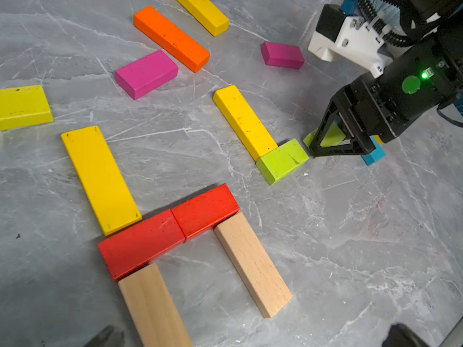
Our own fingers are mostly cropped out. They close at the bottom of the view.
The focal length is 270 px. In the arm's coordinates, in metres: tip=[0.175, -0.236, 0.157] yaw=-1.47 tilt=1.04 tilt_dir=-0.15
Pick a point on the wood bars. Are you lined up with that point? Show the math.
Wood bars: at (161, 330)
Where the gripper would land, going straight down: (192, 343)
Offset right in the picture ≈ -0.023 m
Offset up in the picture ≈ 0.008 m
Picture right, in the arm's axes = (cos(yaw), sin(yaw)) = (cos(-1.47), sin(-1.47)) = (0.101, -0.995)
Picture up, in the arm's axes = (-sin(yaw), cos(yaw)) = (0.995, 0.101)
Move = offset right × picture right + offset up × picture up = -0.023 × (0.101, -0.995) + 0.008 × (0.995, 0.101) = (0.006, 0.024) m
Goal = tip + move = (0.175, -0.236) + (0.006, 0.024) = (0.181, -0.212) m
Length of the move = √(0.006² + 0.024²) = 0.025 m
Lined up (within 0.02 m)? 0.025 ≥ 0.02, so no
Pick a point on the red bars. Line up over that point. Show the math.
Red bars: at (169, 230)
Where the gripper would land, going straight down: (192, 343)
Offset right in the picture ≈ -0.029 m
Offset up in the picture ≈ 0.078 m
Picture right, in the arm's axes = (cos(yaw), sin(yaw)) = (cos(-1.47), sin(-1.47)) = (0.101, -0.995)
Picture up, in the arm's axes = (-sin(yaw), cos(yaw)) = (0.995, 0.101)
Move = offset right × picture right + offset up × picture up = -0.029 × (0.101, -0.995) + 0.078 × (0.995, 0.101) = (0.075, 0.037) m
Goal = tip + move = (0.175, -0.236) + (0.075, 0.037) = (0.250, -0.199) m
Length of the move = √(0.075² + 0.037²) = 0.084 m
Already lined up (within 0.02 m)? 0.084 ≥ 0.02, so no
